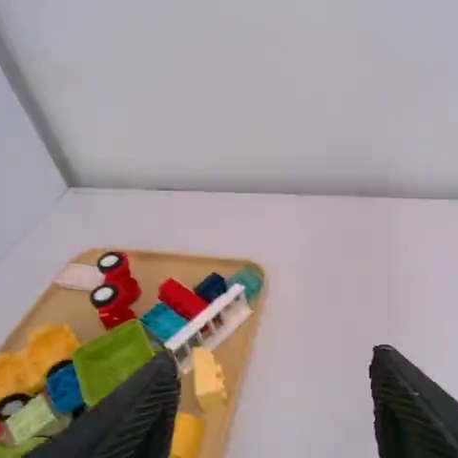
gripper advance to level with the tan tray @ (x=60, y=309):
28.5 cm.
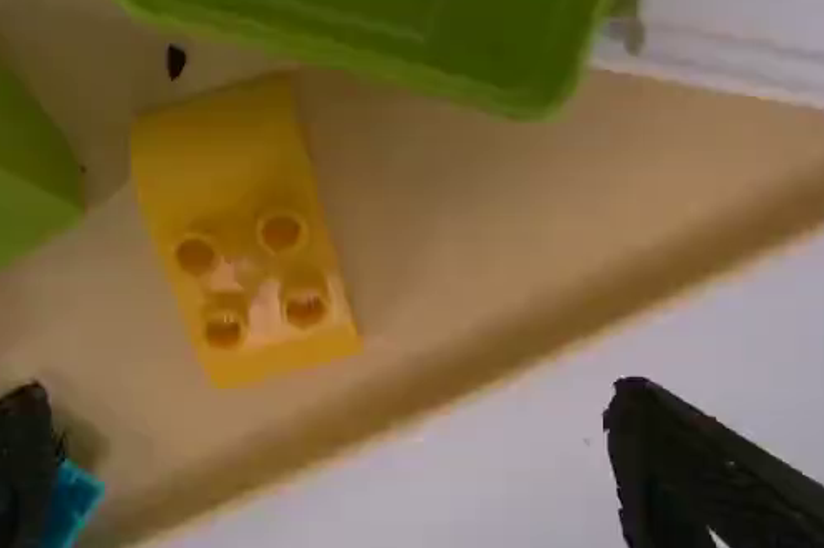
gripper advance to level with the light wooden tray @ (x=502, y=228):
5.8 cm.
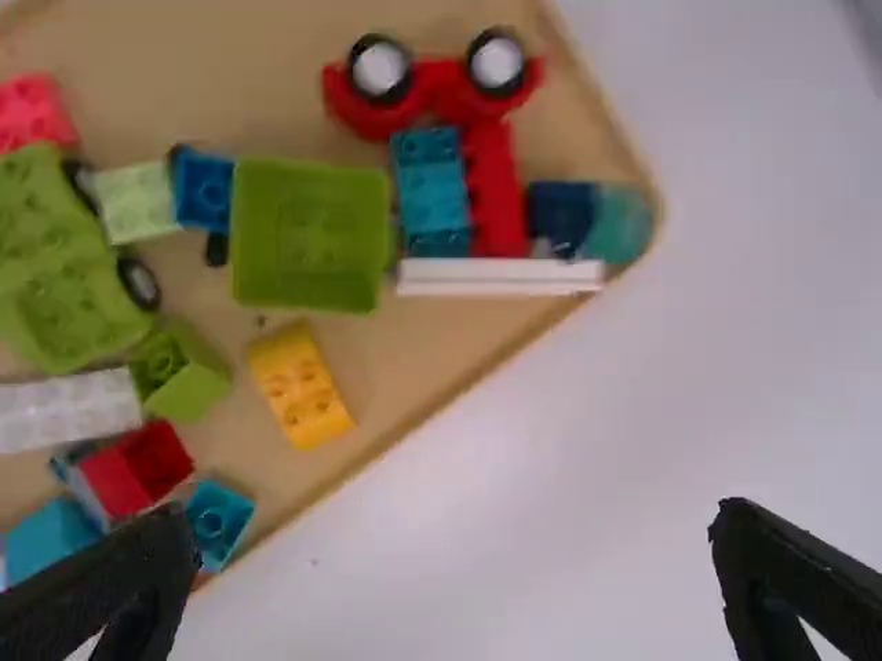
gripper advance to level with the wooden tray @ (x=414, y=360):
18.8 cm.
